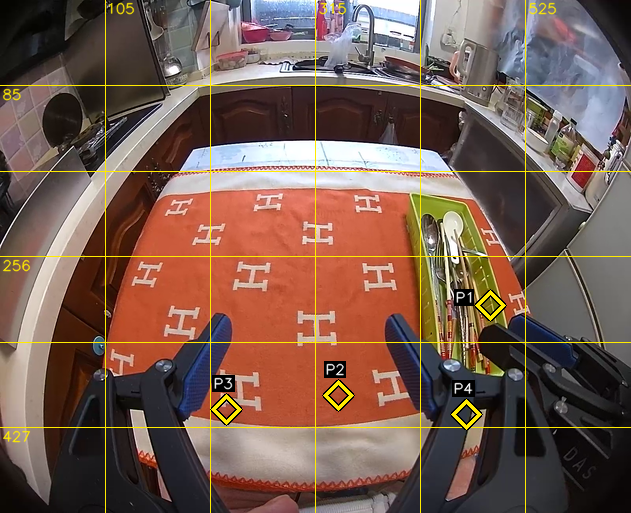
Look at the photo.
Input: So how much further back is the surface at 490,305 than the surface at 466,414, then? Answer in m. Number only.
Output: 0.214
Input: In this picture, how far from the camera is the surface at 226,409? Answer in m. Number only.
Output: 0.211
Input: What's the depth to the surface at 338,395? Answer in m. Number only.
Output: 0.227
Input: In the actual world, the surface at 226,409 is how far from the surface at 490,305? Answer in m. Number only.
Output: 0.360
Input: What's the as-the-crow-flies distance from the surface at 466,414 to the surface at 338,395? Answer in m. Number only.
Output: 0.209
